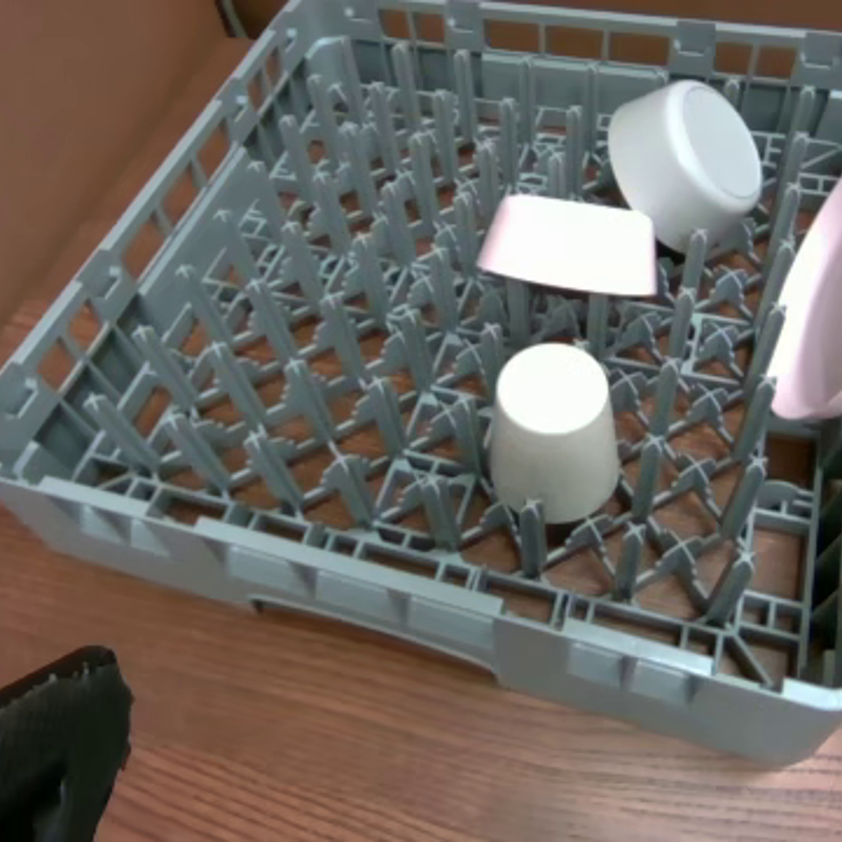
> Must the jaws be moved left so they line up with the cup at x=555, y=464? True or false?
False
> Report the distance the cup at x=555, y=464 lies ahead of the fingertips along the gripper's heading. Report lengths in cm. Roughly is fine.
Approximately 27 cm
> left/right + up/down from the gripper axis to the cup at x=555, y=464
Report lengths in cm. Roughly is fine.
Right 3 cm and down 12 cm
